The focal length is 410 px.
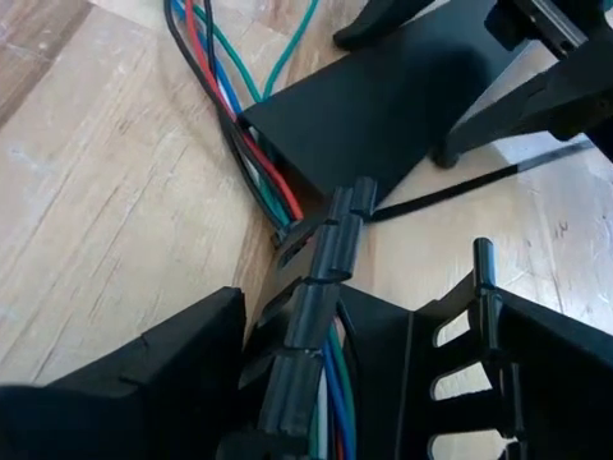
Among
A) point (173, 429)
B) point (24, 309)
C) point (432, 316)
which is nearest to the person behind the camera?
point (173, 429)

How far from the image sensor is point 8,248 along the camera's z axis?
9.9cm

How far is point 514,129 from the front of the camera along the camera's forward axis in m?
0.168

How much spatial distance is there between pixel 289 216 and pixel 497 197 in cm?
10.7

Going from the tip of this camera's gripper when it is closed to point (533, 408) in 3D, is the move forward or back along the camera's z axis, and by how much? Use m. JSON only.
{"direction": "back", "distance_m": 0.030}

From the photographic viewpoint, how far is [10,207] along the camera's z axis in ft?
0.340

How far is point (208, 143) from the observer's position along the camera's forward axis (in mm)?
135

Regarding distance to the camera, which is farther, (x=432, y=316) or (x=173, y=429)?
(x=432, y=316)

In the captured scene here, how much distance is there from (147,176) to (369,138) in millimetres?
80

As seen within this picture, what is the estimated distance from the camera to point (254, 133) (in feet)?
0.460

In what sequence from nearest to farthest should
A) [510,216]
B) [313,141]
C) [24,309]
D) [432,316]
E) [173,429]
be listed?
[173,429] < [24,309] < [432,316] < [313,141] < [510,216]

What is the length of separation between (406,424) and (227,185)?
0.280 feet

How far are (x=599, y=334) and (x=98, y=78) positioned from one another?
0.147 meters

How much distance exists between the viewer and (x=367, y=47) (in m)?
0.182

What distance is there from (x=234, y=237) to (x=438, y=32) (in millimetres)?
157

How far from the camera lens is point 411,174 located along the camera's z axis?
0.550ft

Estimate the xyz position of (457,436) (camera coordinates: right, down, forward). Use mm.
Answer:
(45, 61, 119)

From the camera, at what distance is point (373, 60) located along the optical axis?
0.179 meters

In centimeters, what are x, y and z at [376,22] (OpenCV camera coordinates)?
(3.0, -9.0, 17.7)

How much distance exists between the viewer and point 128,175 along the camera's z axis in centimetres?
11.9

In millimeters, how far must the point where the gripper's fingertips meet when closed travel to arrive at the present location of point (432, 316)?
24

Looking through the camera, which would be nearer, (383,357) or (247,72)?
(383,357)

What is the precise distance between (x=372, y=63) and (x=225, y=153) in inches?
3.31

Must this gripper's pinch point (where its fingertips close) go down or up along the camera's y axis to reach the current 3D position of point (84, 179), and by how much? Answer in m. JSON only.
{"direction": "up", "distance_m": 0.034}

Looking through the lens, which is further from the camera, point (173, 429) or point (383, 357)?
point (383, 357)

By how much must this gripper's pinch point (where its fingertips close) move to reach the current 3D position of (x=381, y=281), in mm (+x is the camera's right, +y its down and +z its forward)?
(9, -3, 28)

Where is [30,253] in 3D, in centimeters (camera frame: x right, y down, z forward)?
(-6.6, 0.6, 10.1)
